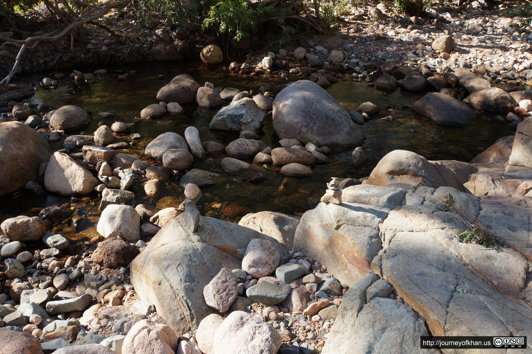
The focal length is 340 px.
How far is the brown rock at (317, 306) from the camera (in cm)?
283.6
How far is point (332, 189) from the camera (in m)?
3.602
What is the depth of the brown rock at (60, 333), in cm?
295.9
